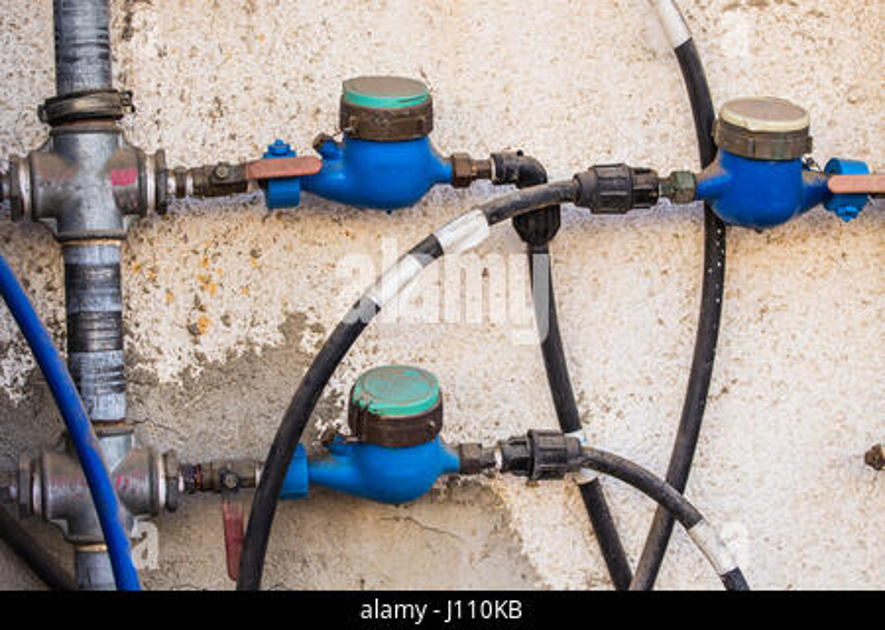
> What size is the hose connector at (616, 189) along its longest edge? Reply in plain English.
It comes to about 0.07 m.
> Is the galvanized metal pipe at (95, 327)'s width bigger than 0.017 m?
Yes
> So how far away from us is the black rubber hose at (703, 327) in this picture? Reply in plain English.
Looks like 1.52 m.
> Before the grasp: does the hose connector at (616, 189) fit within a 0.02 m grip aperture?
No
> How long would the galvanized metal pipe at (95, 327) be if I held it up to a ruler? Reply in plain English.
I'd put the galvanized metal pipe at (95, 327) at 0.15 m.
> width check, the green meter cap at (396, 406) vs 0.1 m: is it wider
No
